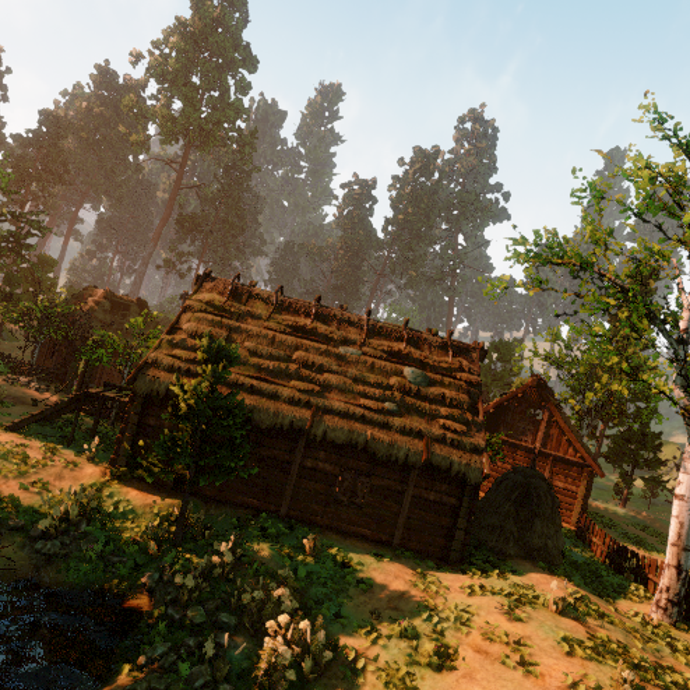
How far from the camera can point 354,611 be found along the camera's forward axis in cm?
1154

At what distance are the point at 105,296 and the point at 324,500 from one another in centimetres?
2323

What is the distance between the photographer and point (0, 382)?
77.7 ft

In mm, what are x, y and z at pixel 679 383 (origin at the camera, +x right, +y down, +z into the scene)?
(10364, 1211, 14020)

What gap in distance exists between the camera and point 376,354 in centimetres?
1783

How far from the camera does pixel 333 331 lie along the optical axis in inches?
722

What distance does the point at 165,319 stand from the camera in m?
58.6

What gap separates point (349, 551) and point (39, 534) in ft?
28.5

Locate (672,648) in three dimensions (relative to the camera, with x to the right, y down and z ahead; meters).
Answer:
(8.07, 7.51, 11.10)

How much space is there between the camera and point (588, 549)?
21586 mm

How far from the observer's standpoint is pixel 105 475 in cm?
1500

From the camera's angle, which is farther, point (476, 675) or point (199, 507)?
point (199, 507)

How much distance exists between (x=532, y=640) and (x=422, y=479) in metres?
5.96

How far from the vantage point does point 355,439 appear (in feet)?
49.7

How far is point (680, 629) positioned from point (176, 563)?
14408 mm

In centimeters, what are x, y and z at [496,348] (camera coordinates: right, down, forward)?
(1819, 49, 5405)

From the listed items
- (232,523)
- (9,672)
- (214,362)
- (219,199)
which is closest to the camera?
(9,672)

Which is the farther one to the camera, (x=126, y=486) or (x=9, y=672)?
(x=126, y=486)

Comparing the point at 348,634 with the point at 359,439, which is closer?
the point at 348,634

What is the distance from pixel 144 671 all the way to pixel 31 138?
225 feet

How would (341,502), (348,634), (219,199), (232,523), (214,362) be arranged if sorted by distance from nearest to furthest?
(348,634), (214,362), (232,523), (341,502), (219,199)

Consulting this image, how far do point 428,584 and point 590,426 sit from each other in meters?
28.7

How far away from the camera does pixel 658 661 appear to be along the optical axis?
1050 cm
